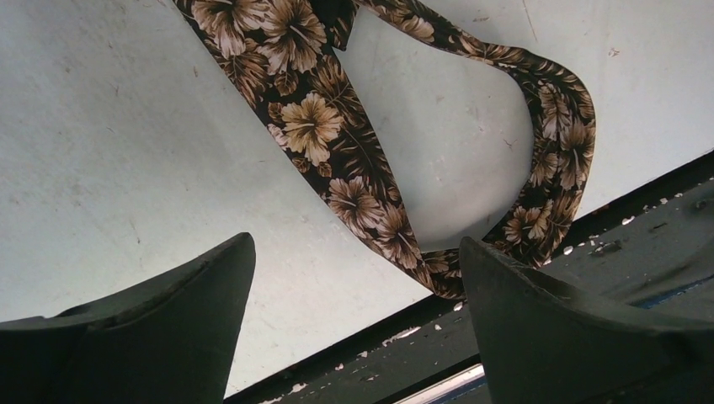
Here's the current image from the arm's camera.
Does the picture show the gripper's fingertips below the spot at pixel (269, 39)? Yes.
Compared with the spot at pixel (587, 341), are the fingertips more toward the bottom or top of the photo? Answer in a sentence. The fingertips are nearer the top of the photo than the spot at pixel (587, 341).
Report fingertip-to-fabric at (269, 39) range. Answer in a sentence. I estimate 0.089 meters.
